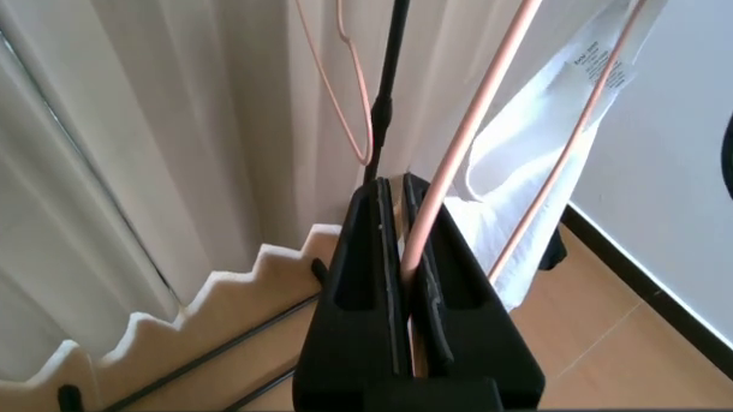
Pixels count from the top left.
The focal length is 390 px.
Between the spot at [170, 130] and the spot at [61, 290], the one lying at greater depth is the spot at [61, 290].
Between the spot at [85, 161] and the spot at [248, 215], the one lying at greater depth is the spot at [248, 215].
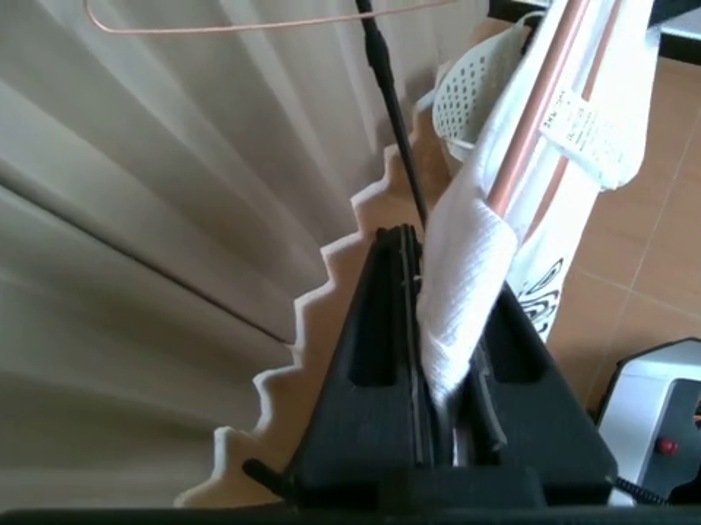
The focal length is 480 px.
Between the spot at [669, 442] and the spot at [643, 190], the one lying at greater depth is the spot at [643, 190].
Between the spot at [327, 188] and the spot at [399, 174], the one lying at greater depth is the spot at [399, 174].
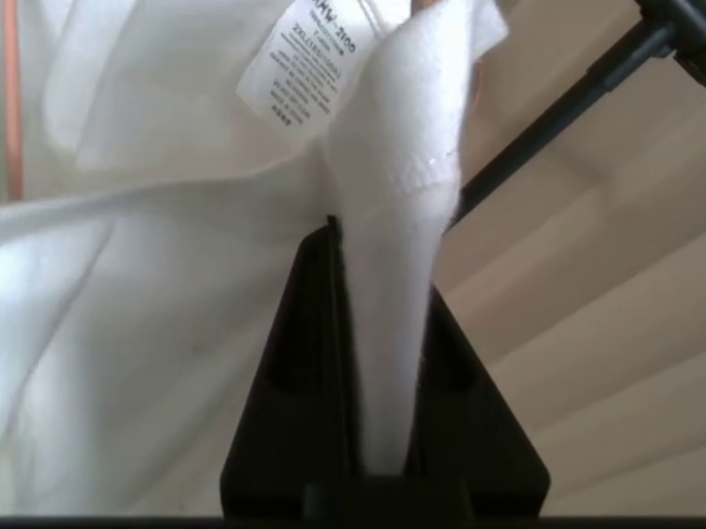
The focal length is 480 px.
Between the spot at [522, 62] and the spot at [697, 41], the one lying at greater depth is the spot at [522, 62].
Between the spot at [661, 184] and the spot at [480, 290], the one lying at greater depth is the spot at [480, 290].
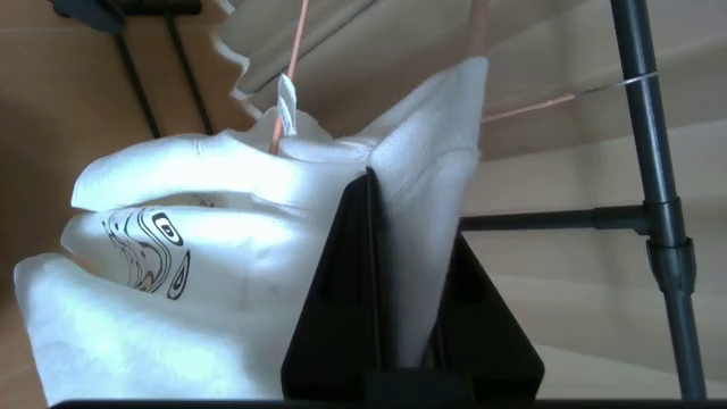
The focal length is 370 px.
Between the spot at [687, 327] and the spot at [385, 99], the one lying at greater depth is the spot at [385, 99].
Between the spot at [695, 226] and the spot at [627, 343], the one lying at greater depth is the spot at [627, 343].
